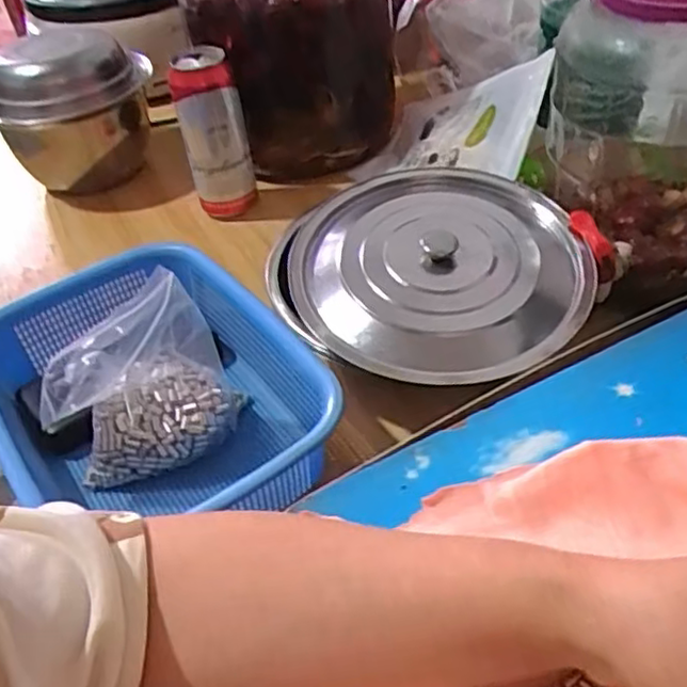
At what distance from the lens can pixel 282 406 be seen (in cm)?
55.4

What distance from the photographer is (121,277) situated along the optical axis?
23.93 inches

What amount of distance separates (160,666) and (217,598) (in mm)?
38

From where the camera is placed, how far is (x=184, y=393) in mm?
509

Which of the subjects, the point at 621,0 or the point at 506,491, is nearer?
the point at 506,491

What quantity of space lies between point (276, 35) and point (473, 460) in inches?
20.17

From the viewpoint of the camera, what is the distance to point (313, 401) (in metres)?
0.526

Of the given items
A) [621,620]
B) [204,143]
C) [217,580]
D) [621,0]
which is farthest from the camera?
[204,143]

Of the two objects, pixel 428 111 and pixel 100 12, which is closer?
pixel 428 111

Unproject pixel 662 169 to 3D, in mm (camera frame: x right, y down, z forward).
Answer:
(305, -166, 679)

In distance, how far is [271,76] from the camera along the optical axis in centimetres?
78.3

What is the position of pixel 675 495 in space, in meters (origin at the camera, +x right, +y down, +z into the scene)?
(0.173, 0.079, 0.370)

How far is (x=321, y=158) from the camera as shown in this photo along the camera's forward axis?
2.661 feet

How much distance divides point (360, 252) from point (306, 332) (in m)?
0.086

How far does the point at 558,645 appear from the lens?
27.8 centimetres

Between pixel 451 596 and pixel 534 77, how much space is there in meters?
0.503

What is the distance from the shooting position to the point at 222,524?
1.064 ft

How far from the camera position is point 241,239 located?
770 mm

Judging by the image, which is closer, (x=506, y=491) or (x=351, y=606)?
(x=351, y=606)

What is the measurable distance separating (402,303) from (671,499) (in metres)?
0.217

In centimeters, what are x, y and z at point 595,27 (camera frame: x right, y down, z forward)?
(18.5, -23.2, 52.1)

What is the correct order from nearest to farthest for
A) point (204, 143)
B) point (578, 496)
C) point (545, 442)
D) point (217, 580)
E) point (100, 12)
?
point (217, 580), point (578, 496), point (545, 442), point (204, 143), point (100, 12)

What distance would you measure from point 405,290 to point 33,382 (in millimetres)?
312
